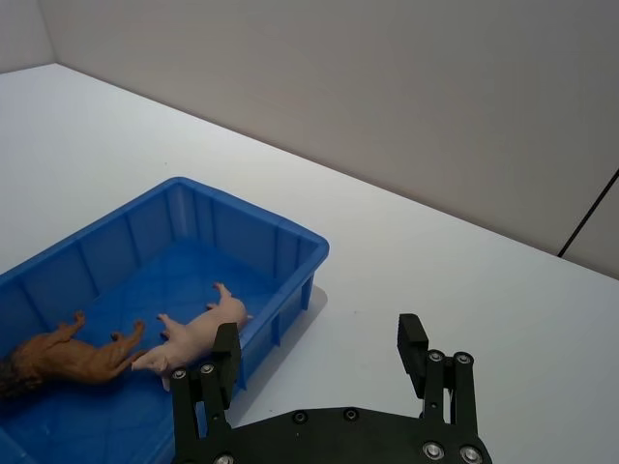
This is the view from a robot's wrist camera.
Q1. Would you say the box @ <280, 232> is behind the brown doll @ <73, 357>, depth-wise, from the camera's view? Reply YES or NO.
A1. YES

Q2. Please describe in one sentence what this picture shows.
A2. A black gripper is positioned over a white surface beside a blue plastic bin holding a pink toy pig and a brown toy animal.

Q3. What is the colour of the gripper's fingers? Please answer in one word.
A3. Black

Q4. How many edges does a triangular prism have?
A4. Nine edges

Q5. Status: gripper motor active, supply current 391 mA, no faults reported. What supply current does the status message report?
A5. 391 mA

